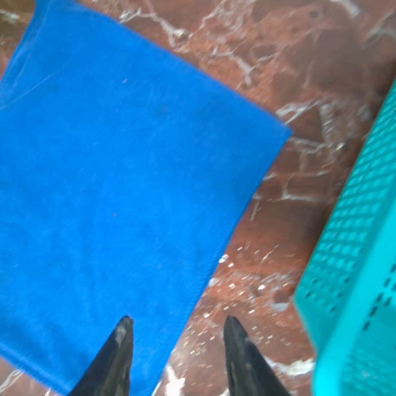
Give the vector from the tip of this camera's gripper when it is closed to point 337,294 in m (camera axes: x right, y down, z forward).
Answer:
(0.107, 0.012, 0.073)

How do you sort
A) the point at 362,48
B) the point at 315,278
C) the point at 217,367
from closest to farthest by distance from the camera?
the point at 315,278 → the point at 217,367 → the point at 362,48

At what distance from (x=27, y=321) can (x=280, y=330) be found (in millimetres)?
256

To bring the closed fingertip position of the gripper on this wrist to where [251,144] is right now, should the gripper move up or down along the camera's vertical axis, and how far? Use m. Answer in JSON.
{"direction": "up", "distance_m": 0.102}

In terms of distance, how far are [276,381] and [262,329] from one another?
19.1cm

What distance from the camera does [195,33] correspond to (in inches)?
9.39

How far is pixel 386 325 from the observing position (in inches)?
9.57

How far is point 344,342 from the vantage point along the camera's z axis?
130 millimetres

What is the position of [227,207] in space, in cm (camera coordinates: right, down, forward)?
(2.8, 1.0, 23.2)

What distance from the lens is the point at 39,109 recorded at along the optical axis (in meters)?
0.21

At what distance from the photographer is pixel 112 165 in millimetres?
221

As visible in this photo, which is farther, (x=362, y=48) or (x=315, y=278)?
(x=362, y=48)

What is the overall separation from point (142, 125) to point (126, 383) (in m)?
0.20

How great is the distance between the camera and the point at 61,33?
22.3cm

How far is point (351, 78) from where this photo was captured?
252 mm

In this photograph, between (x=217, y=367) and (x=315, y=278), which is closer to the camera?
(x=315, y=278)

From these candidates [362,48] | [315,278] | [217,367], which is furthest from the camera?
[362,48]

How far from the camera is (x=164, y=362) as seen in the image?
0.22 metres

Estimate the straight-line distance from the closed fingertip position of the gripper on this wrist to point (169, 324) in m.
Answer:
0.15

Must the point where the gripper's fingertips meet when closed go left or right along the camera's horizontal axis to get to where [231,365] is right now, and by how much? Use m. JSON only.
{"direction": "right", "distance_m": 0.023}

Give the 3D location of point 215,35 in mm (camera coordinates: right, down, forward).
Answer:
(17, -161, 240)

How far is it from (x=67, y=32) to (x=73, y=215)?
0.18 m

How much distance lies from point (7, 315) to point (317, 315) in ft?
0.93

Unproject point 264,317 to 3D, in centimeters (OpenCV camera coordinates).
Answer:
(6.6, 11.4, 23.5)

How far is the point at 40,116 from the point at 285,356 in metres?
0.34

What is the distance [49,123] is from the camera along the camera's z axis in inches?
8.50

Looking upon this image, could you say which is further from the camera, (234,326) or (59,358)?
(59,358)
